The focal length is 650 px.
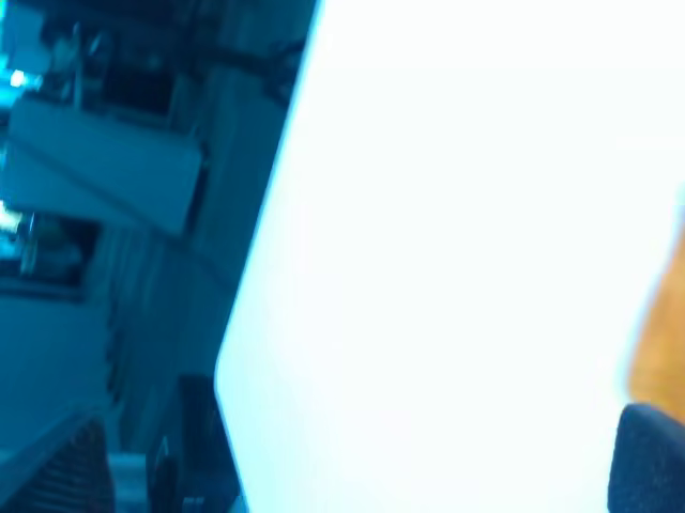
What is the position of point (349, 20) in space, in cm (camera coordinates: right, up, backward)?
(0.3, 16.5, -45.5)

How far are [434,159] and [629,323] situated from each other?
0.483 feet

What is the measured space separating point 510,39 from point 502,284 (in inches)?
4.41

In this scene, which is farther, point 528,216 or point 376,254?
point 376,254

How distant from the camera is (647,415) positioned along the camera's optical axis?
108 mm

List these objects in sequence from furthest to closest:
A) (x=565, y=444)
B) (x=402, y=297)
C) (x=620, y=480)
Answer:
(x=402, y=297), (x=565, y=444), (x=620, y=480)

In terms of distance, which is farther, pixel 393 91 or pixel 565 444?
pixel 393 91

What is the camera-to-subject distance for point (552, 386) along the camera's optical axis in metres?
0.250

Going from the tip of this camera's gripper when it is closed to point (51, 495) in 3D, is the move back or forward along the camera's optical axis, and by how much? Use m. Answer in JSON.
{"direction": "back", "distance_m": 0.024}

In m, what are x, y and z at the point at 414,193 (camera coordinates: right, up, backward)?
(0.038, 0.035, -0.353)

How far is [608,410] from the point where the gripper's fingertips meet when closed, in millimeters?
140

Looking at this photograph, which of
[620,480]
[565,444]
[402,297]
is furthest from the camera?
[402,297]

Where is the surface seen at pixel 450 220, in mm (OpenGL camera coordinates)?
(52, 18, -321)

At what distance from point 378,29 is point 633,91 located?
0.216 metres

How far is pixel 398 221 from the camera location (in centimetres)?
36.4

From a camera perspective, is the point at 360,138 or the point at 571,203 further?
the point at 360,138

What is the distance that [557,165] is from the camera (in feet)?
0.857

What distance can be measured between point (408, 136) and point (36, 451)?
29.4 centimetres

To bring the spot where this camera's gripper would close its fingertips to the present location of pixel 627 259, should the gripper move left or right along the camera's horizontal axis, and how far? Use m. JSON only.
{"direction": "right", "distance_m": 0.095}

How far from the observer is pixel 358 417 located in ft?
1.246

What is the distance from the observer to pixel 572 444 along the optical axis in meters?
0.239

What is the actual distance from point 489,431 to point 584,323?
6.8cm

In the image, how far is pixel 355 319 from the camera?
1.301 feet

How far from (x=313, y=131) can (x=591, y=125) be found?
0.273m

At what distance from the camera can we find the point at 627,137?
23.2cm

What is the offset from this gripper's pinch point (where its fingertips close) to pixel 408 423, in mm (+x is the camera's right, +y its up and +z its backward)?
(30, -55, -213)

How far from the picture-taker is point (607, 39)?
24.6 cm
